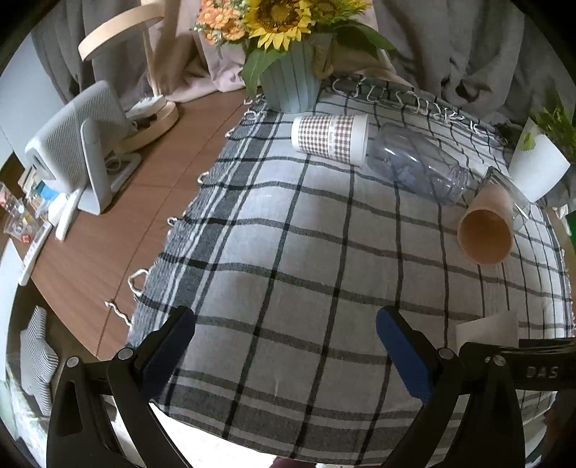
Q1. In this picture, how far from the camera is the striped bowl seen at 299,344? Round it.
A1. I can't tell, because I don't see any striped bowl.

